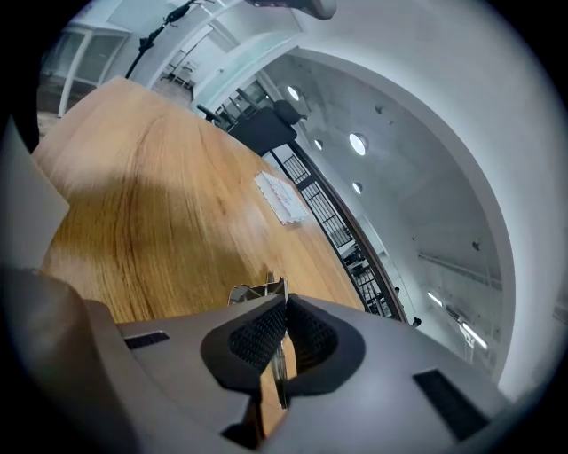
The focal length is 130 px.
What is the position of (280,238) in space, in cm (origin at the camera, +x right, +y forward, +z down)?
(-1.7, 32.3, 2.3)

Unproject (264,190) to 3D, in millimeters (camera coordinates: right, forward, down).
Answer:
(-67, 383, -114)

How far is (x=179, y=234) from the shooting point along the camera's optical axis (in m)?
0.135

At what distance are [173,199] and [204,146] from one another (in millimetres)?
199

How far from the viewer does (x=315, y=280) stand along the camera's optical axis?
35.6 centimetres

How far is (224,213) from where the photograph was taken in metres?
0.217

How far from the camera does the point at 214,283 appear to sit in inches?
5.54

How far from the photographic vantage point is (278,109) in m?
0.946

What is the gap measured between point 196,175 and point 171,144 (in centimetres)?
8.4

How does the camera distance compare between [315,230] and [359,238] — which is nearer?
[315,230]

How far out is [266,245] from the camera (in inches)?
10.48

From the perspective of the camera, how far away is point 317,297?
30.9 cm

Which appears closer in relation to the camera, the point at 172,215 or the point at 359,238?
the point at 172,215

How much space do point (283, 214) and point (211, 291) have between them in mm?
274

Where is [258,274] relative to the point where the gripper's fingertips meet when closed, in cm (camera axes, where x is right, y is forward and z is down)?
(-3.8, 9.9, 1.9)

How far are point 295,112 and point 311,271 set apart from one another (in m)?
1.238

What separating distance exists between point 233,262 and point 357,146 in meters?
3.579

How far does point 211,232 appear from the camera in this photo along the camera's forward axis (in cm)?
17.6

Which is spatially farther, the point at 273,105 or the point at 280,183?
the point at 273,105

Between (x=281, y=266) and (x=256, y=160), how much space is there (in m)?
0.476

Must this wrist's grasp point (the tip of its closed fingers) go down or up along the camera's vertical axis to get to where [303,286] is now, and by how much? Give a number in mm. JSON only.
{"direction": "down", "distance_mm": 77}

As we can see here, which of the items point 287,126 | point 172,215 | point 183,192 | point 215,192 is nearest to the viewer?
point 172,215

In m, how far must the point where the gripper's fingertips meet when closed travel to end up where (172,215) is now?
0.154

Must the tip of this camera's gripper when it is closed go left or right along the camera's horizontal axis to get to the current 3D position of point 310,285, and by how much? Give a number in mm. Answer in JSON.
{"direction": "right", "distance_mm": 64}

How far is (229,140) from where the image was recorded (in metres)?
0.404

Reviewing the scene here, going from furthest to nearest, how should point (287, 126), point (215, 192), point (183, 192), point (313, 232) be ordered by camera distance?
point (287, 126)
point (313, 232)
point (215, 192)
point (183, 192)

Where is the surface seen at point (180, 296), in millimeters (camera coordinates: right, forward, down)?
(-103, 103, 65)
